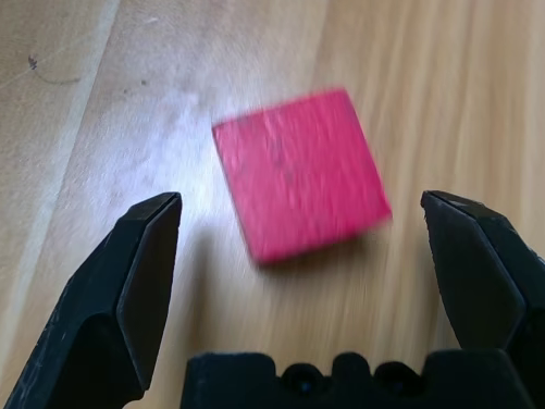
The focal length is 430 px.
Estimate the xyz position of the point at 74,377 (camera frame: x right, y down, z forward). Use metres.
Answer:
(-0.033, 0.029, 0.071)

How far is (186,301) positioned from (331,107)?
0.249 feet

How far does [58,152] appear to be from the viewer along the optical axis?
146 mm

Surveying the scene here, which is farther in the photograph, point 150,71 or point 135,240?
point 150,71

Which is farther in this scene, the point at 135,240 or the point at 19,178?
the point at 19,178

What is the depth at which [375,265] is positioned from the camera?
14.3 cm

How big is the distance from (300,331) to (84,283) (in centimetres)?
7.5

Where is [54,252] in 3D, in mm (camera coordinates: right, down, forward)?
(-72, 16, 139)

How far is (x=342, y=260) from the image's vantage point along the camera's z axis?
144 millimetres

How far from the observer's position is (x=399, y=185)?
0.491ft

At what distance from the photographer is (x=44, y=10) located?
15.7cm

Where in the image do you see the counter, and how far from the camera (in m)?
(481, 94), 0.158 m

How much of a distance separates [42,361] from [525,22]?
0.631 feet

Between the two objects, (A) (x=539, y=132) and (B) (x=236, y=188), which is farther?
(A) (x=539, y=132)

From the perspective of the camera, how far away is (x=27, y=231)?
5.50 inches

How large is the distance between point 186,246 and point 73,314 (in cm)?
6.6

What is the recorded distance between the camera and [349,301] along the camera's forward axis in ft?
0.461

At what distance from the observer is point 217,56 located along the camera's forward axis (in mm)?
158
